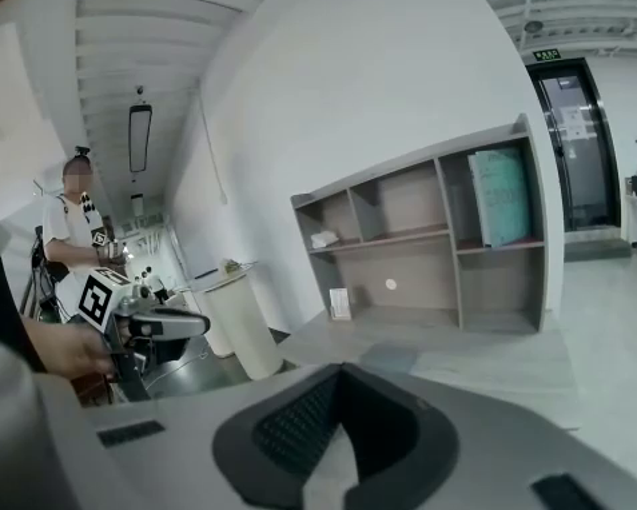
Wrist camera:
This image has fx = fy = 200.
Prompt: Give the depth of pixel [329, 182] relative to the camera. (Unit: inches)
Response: 34.7 in.

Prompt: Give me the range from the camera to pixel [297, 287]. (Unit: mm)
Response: 1327 mm.

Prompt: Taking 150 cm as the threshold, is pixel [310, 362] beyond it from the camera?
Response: No.

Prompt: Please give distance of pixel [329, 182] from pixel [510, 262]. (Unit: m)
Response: 0.782 m.

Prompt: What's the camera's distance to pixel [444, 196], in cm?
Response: 48.2 cm.

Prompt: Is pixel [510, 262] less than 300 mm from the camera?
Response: No.

